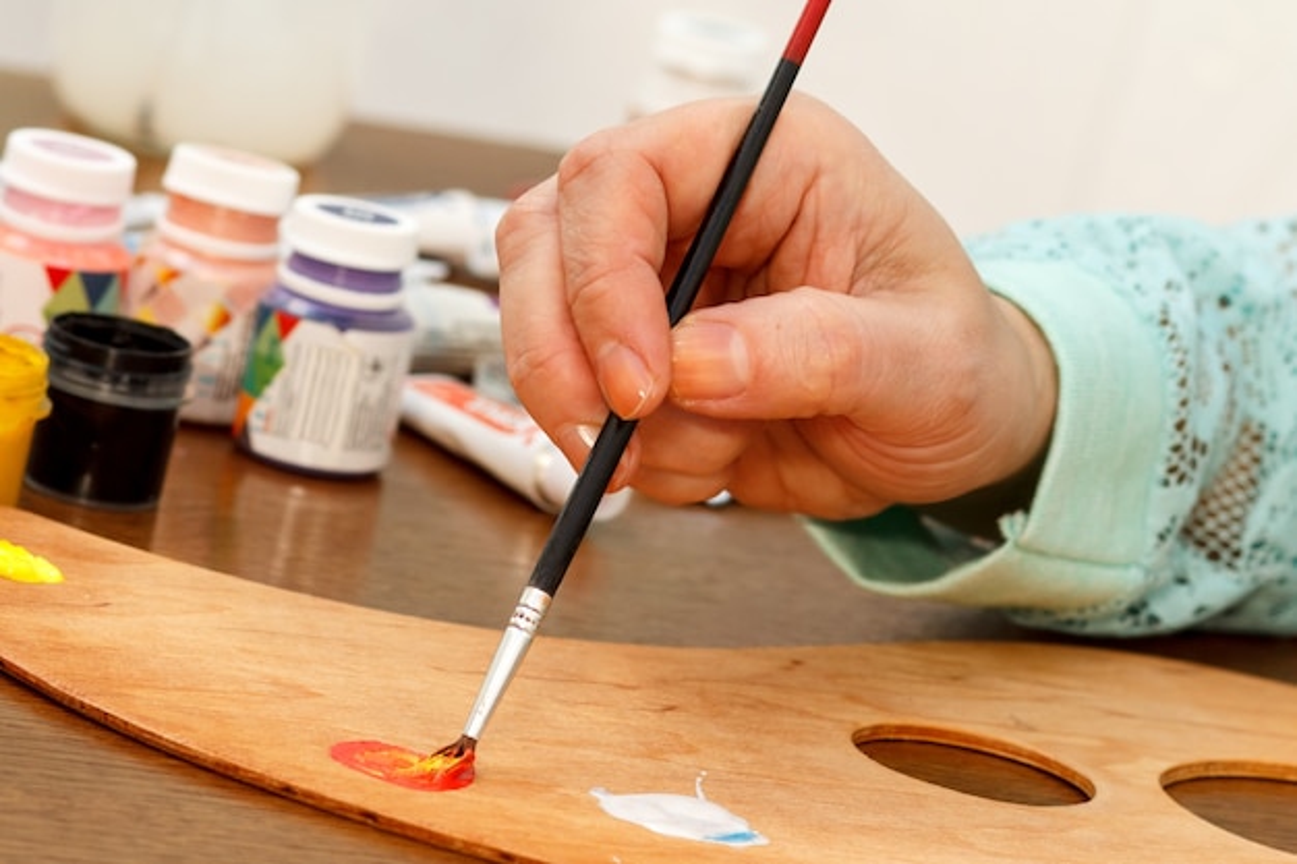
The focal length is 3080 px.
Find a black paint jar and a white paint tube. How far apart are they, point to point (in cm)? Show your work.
Black paint jar: pixel (108, 411), depth ≈ 73.5 cm
White paint tube: pixel (496, 440), depth ≈ 82.8 cm
Gap in the image plane ≈ 8.8 cm
Depth gap = 82.8 - 73.5 = 9.3 cm
Straight-line distance = √(gap in the image plane² + depth gap²) = √(8.8² + 9.3²) = 12.8 cm
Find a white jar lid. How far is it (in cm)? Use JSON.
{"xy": [231, 179], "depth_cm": 81.2}
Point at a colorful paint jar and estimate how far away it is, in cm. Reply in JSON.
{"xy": [330, 342], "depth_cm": 79.2}
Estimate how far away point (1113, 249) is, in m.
0.83
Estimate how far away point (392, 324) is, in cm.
80.3
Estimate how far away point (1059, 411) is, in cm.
77.4
